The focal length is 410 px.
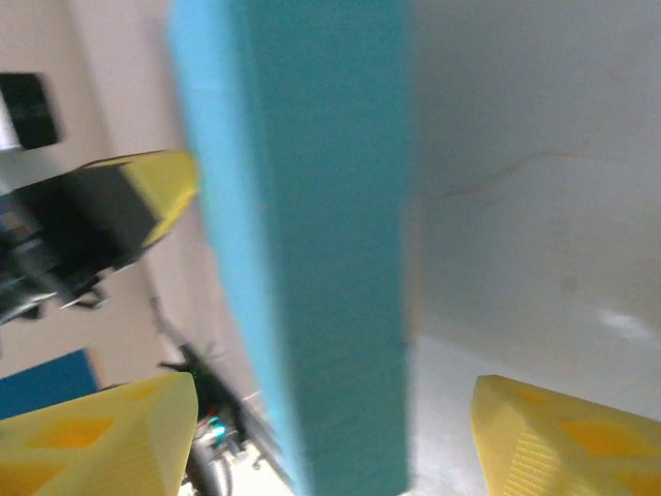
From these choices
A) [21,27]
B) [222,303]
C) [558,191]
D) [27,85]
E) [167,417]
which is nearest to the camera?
[167,417]

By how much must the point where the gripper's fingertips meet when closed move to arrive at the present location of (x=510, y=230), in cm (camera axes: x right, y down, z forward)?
(5.0, -3.8, 2.0)

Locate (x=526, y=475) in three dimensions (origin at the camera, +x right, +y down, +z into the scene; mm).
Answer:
(35, 40, 70)

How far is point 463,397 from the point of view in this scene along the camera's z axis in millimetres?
149

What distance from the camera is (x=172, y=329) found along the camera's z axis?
663mm

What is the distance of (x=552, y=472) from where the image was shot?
2.46 inches

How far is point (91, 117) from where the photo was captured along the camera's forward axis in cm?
67.7

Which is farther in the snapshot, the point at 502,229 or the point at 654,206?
the point at 502,229

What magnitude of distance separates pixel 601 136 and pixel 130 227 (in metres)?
0.231

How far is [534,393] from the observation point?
8.0 cm

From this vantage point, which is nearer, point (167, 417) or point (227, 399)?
point (167, 417)

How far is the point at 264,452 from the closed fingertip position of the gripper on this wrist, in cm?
36.4

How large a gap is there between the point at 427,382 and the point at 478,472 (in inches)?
1.47

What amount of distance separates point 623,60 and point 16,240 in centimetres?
27.7

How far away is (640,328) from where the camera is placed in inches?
3.68

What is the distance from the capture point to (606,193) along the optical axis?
3.60 inches

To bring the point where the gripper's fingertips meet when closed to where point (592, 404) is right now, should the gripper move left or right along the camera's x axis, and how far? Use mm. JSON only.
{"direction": "right", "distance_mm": 48}

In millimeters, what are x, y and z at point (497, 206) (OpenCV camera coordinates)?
(48, -12, 115)

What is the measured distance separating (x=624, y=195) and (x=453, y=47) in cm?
5.9

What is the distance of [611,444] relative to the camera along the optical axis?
69mm

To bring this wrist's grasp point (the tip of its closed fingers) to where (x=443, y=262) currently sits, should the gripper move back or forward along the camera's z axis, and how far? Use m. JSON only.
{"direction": "forward", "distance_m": 0.044}

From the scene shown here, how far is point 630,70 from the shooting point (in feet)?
0.268

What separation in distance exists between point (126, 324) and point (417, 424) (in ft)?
2.366

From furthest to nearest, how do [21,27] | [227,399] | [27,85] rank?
[21,27] > [227,399] > [27,85]

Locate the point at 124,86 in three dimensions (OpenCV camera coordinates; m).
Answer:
(-0.227, -0.180, 0.447)

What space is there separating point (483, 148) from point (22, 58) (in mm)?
762

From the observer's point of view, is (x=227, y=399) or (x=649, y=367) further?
(x=227, y=399)
